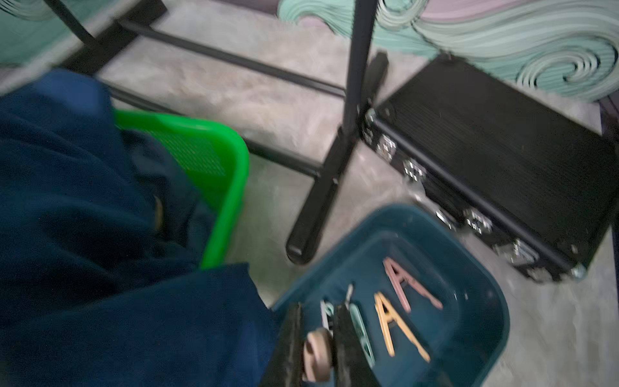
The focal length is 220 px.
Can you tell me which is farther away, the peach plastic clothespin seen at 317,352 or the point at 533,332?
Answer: That's the point at 533,332.
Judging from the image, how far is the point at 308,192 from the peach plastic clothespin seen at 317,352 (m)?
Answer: Straight line: 0.28 m.
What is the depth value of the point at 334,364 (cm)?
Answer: 7 cm from the camera.
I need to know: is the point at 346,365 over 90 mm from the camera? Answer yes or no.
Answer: No.
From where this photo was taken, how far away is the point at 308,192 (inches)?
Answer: Somewhere near 14 in.
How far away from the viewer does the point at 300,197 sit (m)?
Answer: It's 0.34 m away.
